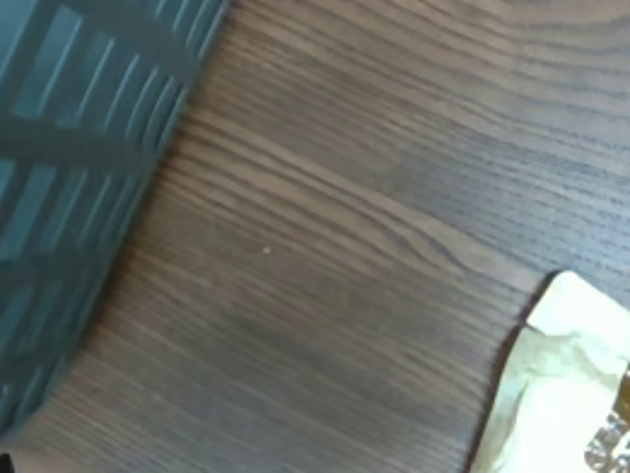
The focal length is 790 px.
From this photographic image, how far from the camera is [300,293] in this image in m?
0.336

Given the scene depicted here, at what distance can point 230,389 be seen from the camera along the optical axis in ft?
1.118

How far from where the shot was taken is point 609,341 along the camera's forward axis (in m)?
0.309

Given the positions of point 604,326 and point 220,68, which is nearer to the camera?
point 604,326

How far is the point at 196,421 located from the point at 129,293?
0.062 metres

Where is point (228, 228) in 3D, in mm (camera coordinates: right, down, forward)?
(-37, -4, 340)

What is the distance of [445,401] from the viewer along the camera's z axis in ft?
1.074

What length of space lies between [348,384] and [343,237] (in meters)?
0.062

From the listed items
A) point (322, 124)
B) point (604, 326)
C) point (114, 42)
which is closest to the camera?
point (114, 42)

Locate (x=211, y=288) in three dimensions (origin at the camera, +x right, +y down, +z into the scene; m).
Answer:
(-0.044, 0.022, 0.341)

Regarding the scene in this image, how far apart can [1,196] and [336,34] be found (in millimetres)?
174

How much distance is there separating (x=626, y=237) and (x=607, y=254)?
1.1 cm

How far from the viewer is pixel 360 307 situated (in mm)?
332

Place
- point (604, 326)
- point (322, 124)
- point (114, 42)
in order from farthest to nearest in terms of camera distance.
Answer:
1. point (322, 124)
2. point (604, 326)
3. point (114, 42)

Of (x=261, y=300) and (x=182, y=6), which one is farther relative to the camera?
(x=261, y=300)

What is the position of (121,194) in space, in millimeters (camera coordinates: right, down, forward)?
(-72, -16, 302)

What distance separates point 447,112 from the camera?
32.7 cm

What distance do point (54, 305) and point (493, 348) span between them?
17.2 cm

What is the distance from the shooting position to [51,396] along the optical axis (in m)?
0.352

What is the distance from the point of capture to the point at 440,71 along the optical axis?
327 mm

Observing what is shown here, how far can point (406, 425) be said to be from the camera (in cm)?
33.0

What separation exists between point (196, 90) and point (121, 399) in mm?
137

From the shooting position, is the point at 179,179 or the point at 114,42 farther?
the point at 179,179
